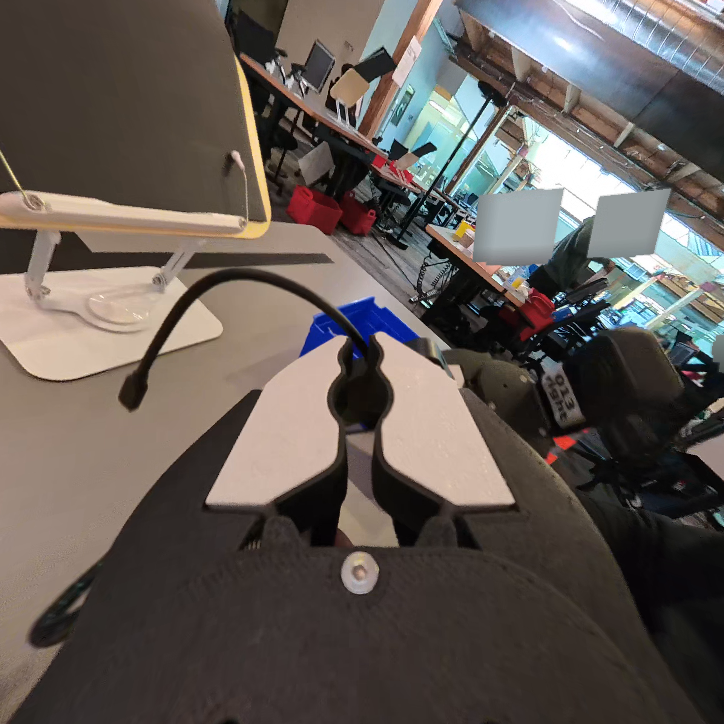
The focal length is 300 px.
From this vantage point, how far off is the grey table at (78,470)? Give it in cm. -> 27.6 centimetres
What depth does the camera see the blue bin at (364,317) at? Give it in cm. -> 65.0 centimetres
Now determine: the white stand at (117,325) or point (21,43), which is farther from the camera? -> The white stand at (117,325)
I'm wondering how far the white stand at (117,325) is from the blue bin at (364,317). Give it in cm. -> 41.5 centimetres
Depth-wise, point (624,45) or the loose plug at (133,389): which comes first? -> The loose plug at (133,389)
